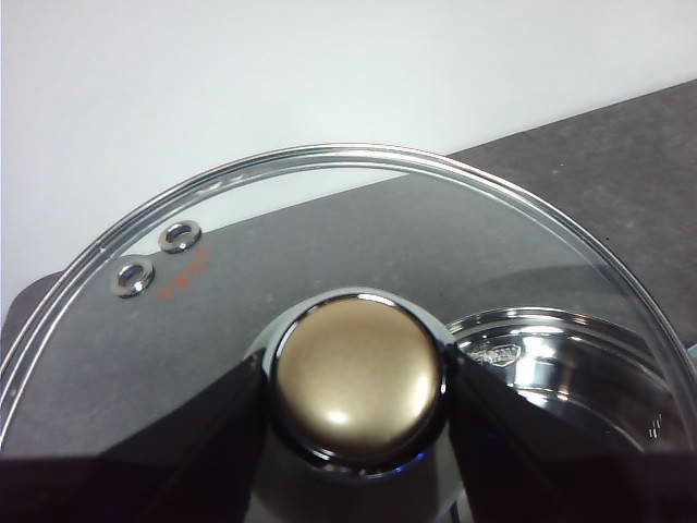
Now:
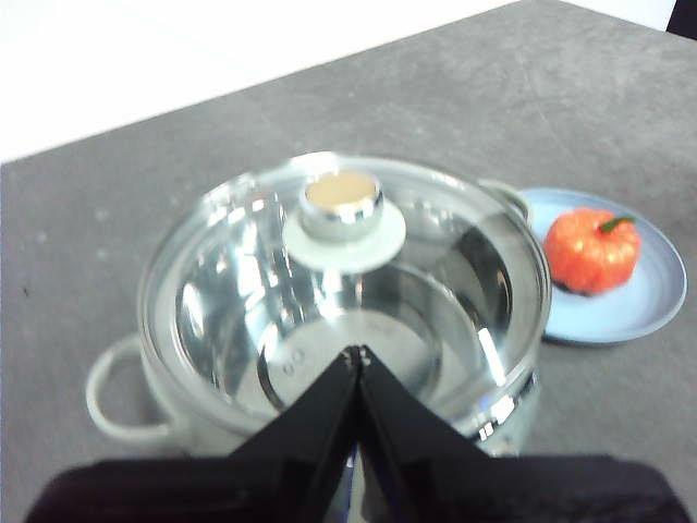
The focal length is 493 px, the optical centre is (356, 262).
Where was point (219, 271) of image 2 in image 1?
hidden
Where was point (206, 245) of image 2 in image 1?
hidden
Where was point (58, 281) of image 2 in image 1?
hidden
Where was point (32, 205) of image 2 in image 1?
[263, 265]
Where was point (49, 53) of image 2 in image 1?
[288, 135]
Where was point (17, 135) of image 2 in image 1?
[255, 199]
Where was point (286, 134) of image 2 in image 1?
[484, 215]
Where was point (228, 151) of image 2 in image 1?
[426, 230]
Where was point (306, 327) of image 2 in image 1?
hidden
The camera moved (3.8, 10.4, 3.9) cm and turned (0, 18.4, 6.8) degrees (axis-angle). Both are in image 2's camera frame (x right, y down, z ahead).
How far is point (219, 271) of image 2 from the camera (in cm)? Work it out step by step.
In image 1: hidden, so can't triangulate
Depth ≈ 34.0 cm
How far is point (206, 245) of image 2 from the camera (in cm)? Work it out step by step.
In image 1: hidden, so can't triangulate
Depth ≈ 33.6 cm
